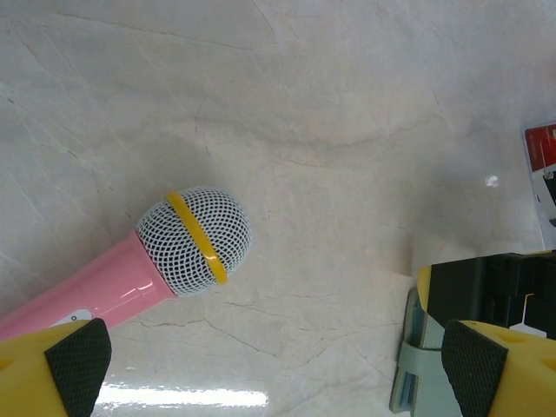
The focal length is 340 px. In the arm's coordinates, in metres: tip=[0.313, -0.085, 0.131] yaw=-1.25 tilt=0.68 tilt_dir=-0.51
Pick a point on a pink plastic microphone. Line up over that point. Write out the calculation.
Pink plastic microphone: pixel (157, 265)
Spot straight below the gripper: (195, 286)
Offset right in the image ~ -0.016 m
Offset up in the image ~ 0.010 m
Image right, in the arm's axes = (cos(yaw), sin(yaw)) = (cos(-1.25), sin(-1.25)) = (0.315, -0.949)
Image up, in the arm's axes = (-sin(yaw), cos(yaw)) = (0.949, 0.315)
Move = offset right * image right + offset up * image up = -0.016 * (0.315, -0.949) + 0.010 * (0.949, 0.315) = (0.004, 0.018) m
Target = tip + move = (0.313, -0.085) + (0.004, 0.018) = (0.317, -0.067) m
Length of the move = sqrt(0.004**2 + 0.018**2) = 0.018 m
Lined up already (within 0.02 m)? 0.018 < 0.02, so yes
